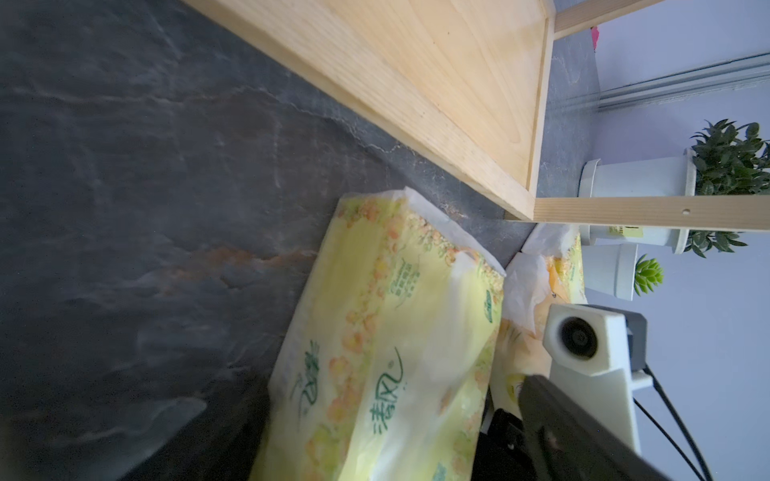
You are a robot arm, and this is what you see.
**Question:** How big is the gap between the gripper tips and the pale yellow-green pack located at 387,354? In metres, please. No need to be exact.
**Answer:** 0.02m in a straight line.

